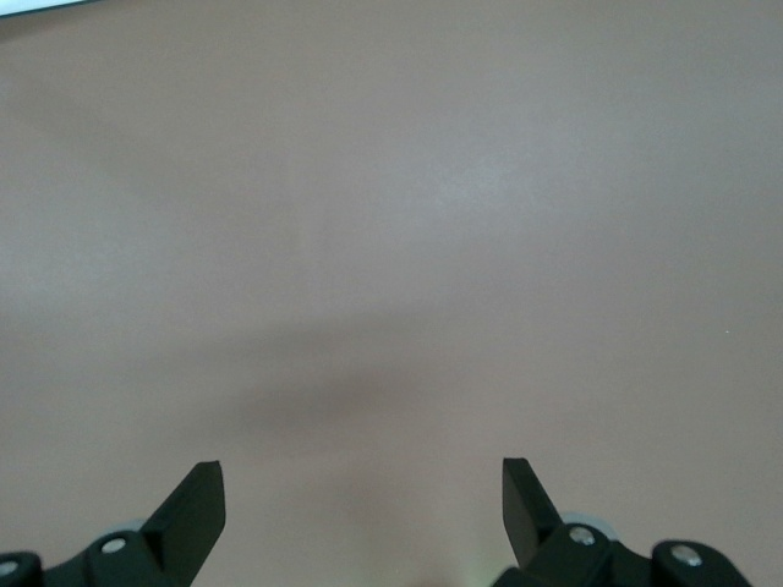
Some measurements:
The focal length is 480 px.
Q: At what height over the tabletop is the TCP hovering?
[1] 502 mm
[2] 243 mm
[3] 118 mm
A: 1
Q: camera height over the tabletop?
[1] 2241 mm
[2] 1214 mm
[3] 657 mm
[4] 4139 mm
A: 3
